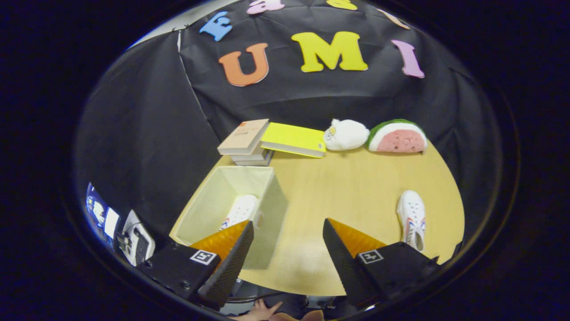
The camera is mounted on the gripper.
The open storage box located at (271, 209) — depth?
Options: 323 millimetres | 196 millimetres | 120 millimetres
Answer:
323 millimetres
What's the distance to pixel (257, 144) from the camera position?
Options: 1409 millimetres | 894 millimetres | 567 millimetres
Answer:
567 millimetres
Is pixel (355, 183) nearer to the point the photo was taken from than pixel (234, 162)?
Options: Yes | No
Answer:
Yes
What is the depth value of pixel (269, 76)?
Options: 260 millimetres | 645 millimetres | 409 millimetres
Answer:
645 millimetres
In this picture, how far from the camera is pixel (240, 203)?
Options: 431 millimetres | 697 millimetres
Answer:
431 millimetres
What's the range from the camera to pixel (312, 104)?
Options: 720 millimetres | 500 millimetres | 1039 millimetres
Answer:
720 millimetres
